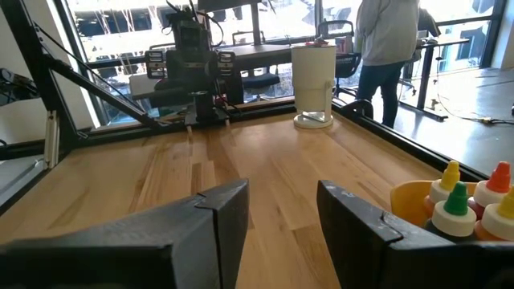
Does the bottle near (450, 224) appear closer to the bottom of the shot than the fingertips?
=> Yes.
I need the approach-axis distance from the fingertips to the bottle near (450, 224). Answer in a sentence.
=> Only counting the approach direction, the bottle near (450, 224) is forward of the fingertip plane by 6.1cm.
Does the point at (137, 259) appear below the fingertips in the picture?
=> Yes.
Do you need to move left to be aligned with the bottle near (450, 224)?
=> no
